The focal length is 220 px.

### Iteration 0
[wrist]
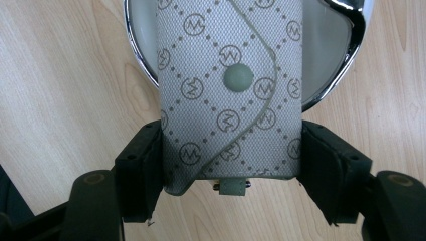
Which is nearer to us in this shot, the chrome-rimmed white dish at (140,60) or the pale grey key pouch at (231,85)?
Looks like the pale grey key pouch.
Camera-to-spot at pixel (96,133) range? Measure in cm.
19.5 centimeters from the camera.
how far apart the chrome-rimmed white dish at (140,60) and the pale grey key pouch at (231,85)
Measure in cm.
About 7.0 centimeters, straight-line.

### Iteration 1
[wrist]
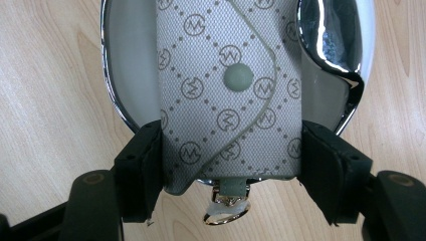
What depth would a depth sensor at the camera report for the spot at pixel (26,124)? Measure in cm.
Estimated at 17.3 centimeters.
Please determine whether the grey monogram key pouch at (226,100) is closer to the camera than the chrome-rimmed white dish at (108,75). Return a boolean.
true

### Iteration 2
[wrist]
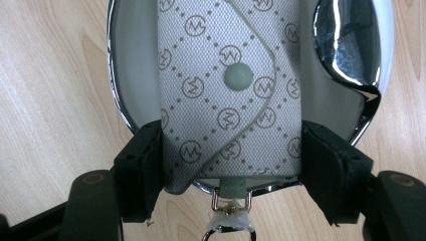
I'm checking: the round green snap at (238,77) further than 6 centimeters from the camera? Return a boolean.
true

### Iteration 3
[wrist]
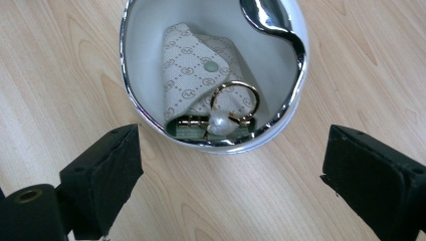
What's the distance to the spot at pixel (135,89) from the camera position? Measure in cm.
15.9 centimeters, roughly.
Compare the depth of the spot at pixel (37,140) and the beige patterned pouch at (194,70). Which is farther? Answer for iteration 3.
I think the spot at pixel (37,140).
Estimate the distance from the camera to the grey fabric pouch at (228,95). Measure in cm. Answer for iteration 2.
That's 7.6 centimeters.
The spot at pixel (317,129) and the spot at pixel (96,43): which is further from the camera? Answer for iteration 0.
The spot at pixel (96,43) is the more distant one.
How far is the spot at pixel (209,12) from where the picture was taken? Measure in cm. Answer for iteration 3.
19.8 centimeters or so.
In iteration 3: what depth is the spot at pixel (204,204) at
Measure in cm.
22.0 centimeters or so.
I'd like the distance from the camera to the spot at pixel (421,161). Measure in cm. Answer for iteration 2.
It's 24.3 centimeters away.
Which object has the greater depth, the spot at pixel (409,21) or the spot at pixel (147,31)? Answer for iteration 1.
The spot at pixel (409,21) is the more distant one.
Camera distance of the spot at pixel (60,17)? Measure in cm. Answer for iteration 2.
Roughly 16.0 centimeters.
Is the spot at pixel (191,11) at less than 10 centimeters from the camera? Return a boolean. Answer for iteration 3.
false
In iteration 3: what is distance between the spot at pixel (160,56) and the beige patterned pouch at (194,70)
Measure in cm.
approx 5.6 centimeters
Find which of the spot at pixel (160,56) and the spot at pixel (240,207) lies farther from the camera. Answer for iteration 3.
Probably the spot at pixel (240,207).
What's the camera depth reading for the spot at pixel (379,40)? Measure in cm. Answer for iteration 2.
Close to 7.6 centimeters.
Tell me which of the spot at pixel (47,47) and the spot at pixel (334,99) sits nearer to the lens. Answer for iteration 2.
The spot at pixel (334,99) is nearer.
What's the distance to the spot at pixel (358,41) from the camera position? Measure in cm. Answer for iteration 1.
It's about 8.0 centimeters away.
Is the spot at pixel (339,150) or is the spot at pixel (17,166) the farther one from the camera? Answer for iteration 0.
The spot at pixel (17,166) is further.
